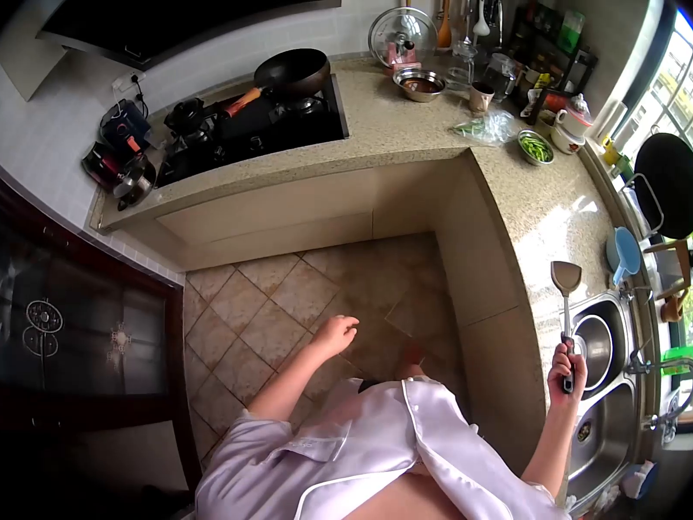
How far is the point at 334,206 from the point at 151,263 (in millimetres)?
1119

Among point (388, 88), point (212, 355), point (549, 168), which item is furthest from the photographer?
point (212, 355)

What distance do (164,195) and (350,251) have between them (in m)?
1.033

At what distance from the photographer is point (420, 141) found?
0.788m

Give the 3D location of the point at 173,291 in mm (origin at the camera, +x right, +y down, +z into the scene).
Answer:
(-1142, 215, 1496)

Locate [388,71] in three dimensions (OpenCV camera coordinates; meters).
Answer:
(0.193, -0.866, 1.001)

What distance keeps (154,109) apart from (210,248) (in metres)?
0.898

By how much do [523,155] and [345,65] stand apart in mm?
840

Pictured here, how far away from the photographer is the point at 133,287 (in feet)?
3.856

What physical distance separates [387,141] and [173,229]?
1.209 metres

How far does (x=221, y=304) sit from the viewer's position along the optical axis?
1.505 meters

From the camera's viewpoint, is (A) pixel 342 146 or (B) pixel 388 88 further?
(B) pixel 388 88

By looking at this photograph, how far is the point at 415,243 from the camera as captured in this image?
1545 millimetres

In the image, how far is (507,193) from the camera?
2.293ft

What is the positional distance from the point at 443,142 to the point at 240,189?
2.289 feet

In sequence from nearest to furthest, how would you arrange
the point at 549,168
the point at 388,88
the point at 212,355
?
the point at 549,168 → the point at 388,88 → the point at 212,355

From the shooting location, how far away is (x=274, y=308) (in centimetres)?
146.8

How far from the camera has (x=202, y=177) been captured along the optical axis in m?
0.830

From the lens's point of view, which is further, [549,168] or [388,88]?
[388,88]

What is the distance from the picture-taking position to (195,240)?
1381 millimetres

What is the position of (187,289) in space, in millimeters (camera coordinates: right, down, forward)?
(-1070, 204, 1561)

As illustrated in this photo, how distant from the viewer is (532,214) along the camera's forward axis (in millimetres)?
665
